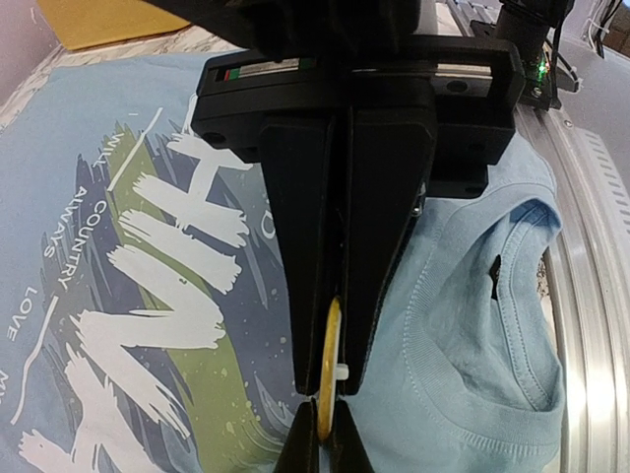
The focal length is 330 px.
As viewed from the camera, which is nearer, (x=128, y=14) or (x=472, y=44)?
(x=472, y=44)

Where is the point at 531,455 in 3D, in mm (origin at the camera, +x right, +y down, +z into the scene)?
(100, 101, 113)

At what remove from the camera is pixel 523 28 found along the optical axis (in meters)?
0.26

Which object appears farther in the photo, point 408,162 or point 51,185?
point 51,185

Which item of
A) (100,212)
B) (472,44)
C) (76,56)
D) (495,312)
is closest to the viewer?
(472,44)

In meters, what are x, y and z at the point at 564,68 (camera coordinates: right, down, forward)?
(0.329, -0.236, 0.322)

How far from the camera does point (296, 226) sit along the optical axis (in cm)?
8.7

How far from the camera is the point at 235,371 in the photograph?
0.521 feet

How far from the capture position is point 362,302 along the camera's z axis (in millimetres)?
86

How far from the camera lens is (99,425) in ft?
0.46

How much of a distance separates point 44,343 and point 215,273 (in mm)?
134

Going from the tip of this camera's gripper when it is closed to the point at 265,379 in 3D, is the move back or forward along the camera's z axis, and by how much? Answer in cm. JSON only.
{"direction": "forward", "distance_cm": 6.4}

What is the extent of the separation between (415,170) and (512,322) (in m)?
0.13

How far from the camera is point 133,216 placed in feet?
0.68

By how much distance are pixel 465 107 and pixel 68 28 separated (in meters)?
0.58

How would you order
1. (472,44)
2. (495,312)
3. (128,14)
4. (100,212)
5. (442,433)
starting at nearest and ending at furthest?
(472,44) < (442,433) < (495,312) < (100,212) < (128,14)

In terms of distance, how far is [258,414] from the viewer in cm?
14.8

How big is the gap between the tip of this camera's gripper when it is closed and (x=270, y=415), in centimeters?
6.8

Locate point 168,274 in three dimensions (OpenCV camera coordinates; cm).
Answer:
(-9.2, 1.9, 18.7)

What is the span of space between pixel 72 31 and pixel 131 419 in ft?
1.81

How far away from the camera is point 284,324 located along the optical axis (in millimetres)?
172

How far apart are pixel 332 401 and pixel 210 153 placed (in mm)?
208

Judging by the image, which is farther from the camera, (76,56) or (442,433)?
(76,56)

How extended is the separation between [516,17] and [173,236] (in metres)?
0.39

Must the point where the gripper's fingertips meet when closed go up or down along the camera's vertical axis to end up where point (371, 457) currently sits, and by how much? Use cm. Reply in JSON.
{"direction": "down", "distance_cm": 5.0}

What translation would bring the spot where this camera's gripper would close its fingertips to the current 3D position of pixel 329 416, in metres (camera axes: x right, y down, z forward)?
(0.001, -0.009, -0.015)

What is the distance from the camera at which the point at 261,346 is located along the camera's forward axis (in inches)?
6.51
